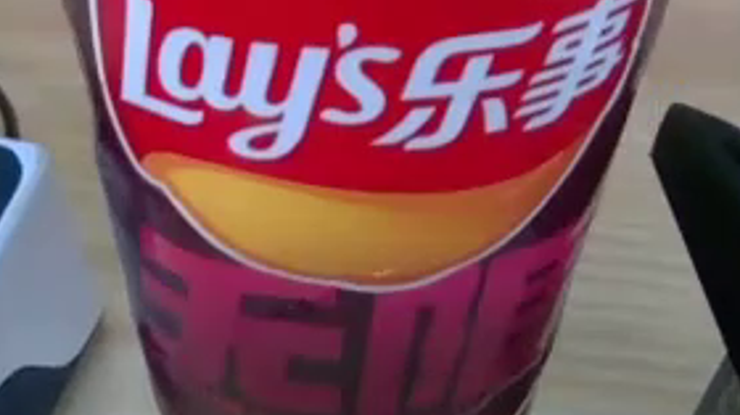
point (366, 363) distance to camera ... 102 mm
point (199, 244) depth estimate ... 91 mm
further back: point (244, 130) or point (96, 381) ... point (96, 381)
